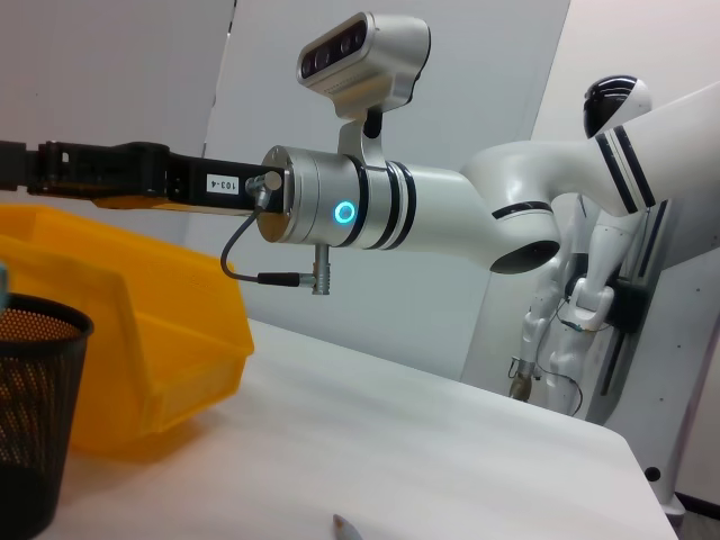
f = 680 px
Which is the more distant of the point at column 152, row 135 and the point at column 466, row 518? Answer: The point at column 152, row 135
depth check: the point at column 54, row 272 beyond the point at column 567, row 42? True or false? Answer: False
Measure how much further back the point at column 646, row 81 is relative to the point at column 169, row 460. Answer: Approx. 1884 mm
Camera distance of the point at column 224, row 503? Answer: Approx. 417 mm
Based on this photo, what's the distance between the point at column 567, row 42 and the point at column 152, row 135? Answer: Approx. 1974 mm
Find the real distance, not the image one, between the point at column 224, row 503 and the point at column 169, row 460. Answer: Approx. 59 mm
